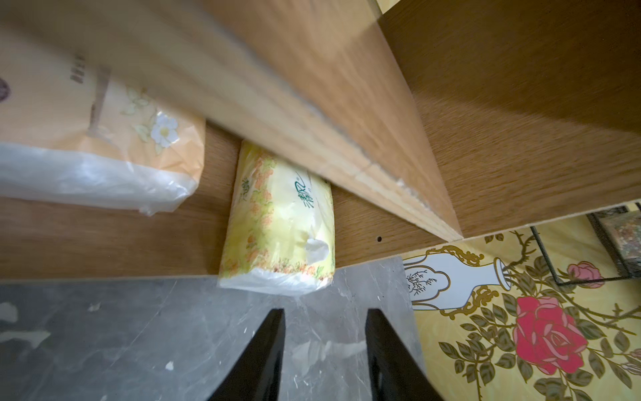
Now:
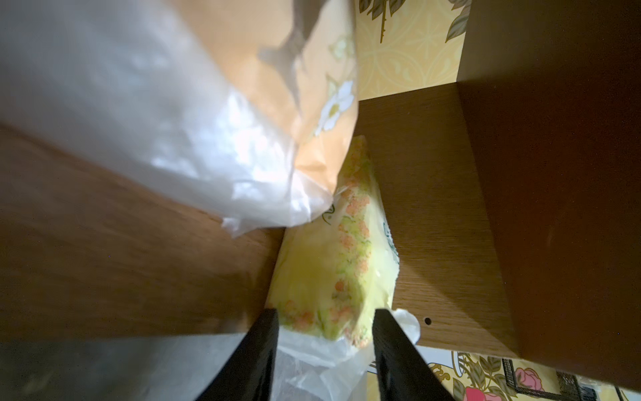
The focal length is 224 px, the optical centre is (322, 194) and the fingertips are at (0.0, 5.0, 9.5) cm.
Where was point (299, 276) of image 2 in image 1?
[232, 242]
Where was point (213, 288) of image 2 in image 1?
[173, 251]
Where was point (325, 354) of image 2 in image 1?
[257, 283]
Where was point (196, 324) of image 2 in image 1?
[166, 270]
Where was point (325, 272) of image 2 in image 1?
[243, 234]
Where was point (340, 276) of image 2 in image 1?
[250, 233]
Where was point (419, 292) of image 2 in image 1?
[370, 219]
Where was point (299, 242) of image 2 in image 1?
[234, 220]
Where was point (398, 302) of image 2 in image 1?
[356, 233]
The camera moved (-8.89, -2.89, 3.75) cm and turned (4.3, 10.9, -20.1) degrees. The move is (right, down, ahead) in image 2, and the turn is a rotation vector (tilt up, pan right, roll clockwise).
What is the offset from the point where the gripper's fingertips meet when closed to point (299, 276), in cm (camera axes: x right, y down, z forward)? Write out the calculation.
Same point in image 1: (232, 242)
Lens distortion: small
Corrected for the turn = (232, 242) rotated by (-4.3, -10.9, 20.1) degrees = (161, 219)
Parallax in x = 161 − 299 = -138 px
Pixels from centre = 161 − 322 = -161 px
Depth = (focal length × move right − pixels from centre × move ahead) ÷ parallax = (224 × (-8.89) − (-161) × 3.75) ÷ (-138) = (-1991.36 − (-603.75)) ÷ (-138) = -1387.61 ÷ (-138) = 10.1 cm
Right of the camera ≈ -1.0 cm
Down from the camera ≈ 3.5 cm
Offset = (right, down, depth) − fingertips = (-1.0, 3.5, 10.1) − (0.0, 5.0, 9.5) = (-1.0, -1.5, 0.6) cm
Between the fingers? maybe
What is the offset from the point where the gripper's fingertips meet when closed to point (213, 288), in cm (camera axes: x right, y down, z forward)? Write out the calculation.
Same point in image 1: (173, 251)
Lens distortion: small
Corrected for the turn = (173, 251) rotated by (-4.3, -10.9, 20.1) degrees = (82, 206)
Parallax in x = 82 − 213 = -131 px
Pixels from centre = 82 − 322 = -240 px
Depth = (focal length × move right − pixels from centre × move ahead) ÷ parallax = (224 × (-8.89) − (-240) × 3.75) ÷ (-131) = (-1991.36 − (-900)) ÷ (-131) = -1091.36 ÷ (-131) = 8.3 cm
Right of the camera ≈ -4.0 cm
Down from the camera ≈ 3.3 cm
Offset = (right, down, depth) − fingertips = (-4.0, 3.3, 8.3) − (0.0, 5.0, 9.5) = (-4.0, -1.7, -1.2) cm
Between the fingers? no
